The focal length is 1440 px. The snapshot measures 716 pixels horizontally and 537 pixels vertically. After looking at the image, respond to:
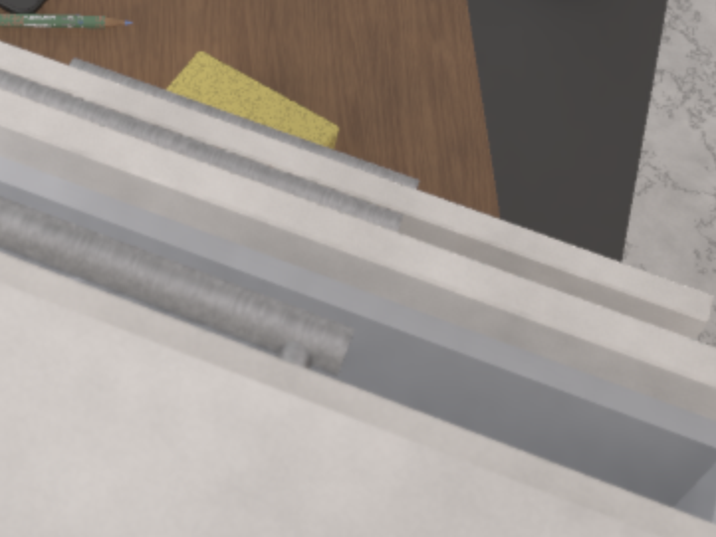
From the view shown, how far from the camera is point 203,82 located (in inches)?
35.29

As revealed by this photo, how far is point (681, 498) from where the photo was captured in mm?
440

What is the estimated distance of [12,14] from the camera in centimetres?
93.9

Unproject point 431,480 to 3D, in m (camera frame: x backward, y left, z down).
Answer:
(-0.244, -0.012, 0.035)

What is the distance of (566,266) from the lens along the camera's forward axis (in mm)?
538

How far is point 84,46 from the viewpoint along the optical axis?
3.102ft

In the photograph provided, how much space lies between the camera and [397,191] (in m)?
0.543

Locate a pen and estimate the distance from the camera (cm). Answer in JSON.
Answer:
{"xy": [34, 20], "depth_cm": 94.0}

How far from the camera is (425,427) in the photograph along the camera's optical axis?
26.1 cm

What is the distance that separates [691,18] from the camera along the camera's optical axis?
2.255 metres
